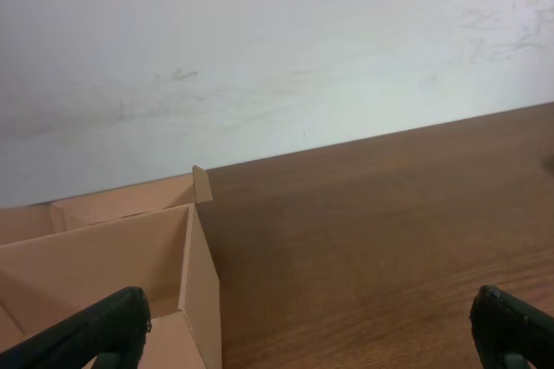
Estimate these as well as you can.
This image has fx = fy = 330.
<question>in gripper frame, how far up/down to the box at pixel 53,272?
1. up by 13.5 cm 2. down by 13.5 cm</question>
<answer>2</answer>
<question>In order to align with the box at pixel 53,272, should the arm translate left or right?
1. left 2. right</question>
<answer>1</answer>
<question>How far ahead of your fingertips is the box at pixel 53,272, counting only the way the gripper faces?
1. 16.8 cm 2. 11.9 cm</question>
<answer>1</answer>
